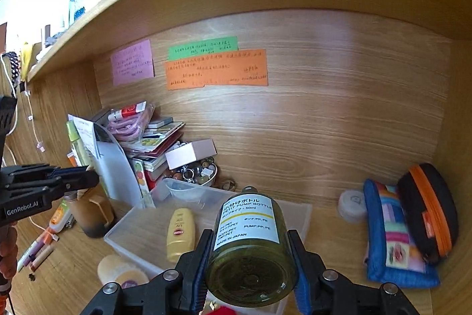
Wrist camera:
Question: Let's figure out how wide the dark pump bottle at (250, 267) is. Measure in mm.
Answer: 35

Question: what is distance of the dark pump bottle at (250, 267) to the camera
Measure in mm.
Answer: 82

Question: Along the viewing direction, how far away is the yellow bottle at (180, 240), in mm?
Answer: 292

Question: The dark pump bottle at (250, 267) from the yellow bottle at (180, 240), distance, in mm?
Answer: 240

